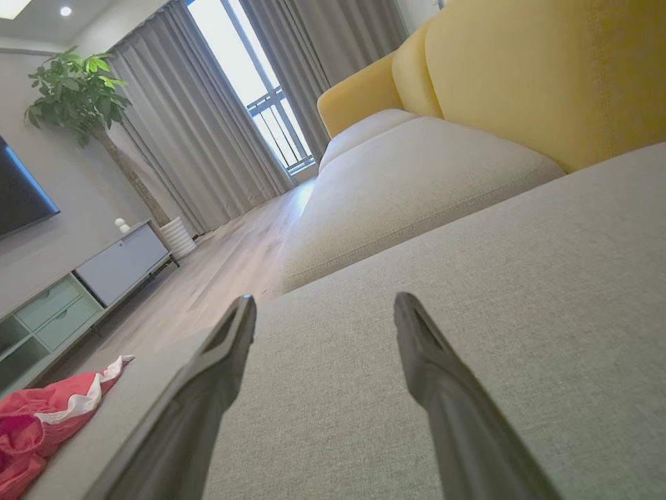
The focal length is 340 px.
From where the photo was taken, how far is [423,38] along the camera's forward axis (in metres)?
1.466

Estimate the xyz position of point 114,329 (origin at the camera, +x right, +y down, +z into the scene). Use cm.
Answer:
(-155.5, 56.3, 232.4)

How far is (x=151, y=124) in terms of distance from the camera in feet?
12.181

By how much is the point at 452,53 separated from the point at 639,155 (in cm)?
80.4

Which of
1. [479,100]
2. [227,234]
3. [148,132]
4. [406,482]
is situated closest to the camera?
[406,482]

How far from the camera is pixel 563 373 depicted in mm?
195

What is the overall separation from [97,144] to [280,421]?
392.4 cm

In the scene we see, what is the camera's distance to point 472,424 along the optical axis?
0.210ft

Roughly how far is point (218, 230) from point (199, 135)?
104.4 centimetres

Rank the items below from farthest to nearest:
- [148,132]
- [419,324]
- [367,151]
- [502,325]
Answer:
[148,132] > [367,151] > [502,325] > [419,324]

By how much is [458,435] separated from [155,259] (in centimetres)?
320.5

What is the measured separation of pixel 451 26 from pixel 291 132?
2.987m

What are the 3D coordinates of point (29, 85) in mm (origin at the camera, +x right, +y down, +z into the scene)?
(-2576, -1408, 2816)

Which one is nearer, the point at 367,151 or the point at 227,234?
the point at 367,151

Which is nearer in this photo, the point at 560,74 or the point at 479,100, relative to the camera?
the point at 560,74

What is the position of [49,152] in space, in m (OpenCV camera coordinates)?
(-2.349, -0.814, 2.755)

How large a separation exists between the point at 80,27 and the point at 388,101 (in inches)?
121.28

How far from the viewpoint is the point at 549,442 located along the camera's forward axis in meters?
0.169

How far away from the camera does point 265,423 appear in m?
0.263

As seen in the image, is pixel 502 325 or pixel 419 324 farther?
pixel 502 325

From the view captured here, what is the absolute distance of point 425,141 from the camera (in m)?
1.005

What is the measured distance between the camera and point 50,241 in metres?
2.464

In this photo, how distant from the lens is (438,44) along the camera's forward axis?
3.929ft
